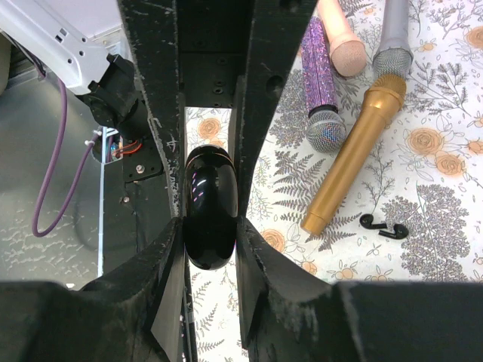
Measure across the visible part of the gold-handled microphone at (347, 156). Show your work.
Actual span: about 23.2 cm
Edges: (303, 228), (398, 76)
Span in the image = sqrt((398 - 303)^2 + (228 - 76)^2) = 179 px
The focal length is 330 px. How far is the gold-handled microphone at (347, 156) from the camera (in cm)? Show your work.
Depth = focal length * actual span / span in the image = 330 * 23.2 / 179 = 42.8 cm
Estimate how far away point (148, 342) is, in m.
0.063
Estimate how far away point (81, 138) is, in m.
0.619
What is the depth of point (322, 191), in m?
0.403
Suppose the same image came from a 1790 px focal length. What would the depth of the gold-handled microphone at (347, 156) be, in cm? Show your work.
Depth = focal length * actual span / span in the image = 1790 * 23.2 / 179 = 232.0 cm
